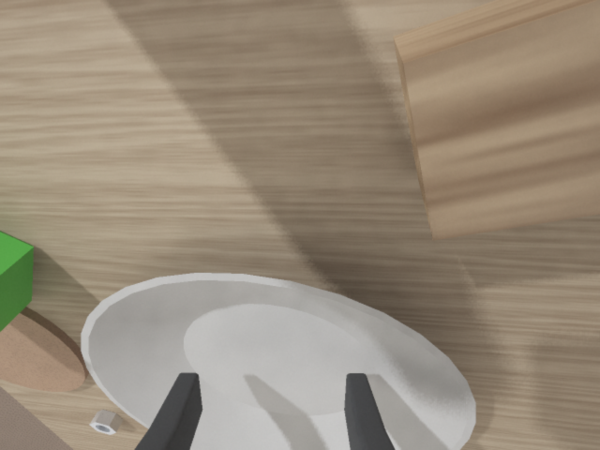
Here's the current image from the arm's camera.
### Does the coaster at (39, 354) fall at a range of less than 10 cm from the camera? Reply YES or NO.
NO

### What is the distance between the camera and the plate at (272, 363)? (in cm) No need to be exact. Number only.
16

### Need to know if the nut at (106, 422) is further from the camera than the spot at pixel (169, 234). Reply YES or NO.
YES

